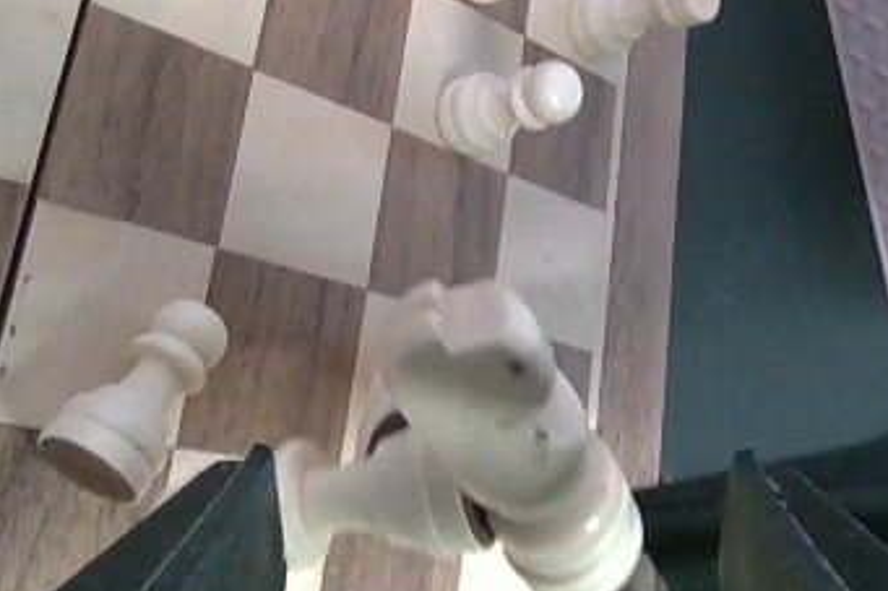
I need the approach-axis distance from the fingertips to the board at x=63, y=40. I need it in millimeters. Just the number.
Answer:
68
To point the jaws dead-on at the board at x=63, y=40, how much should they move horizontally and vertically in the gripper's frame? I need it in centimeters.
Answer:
left 6.5, then up 2.4
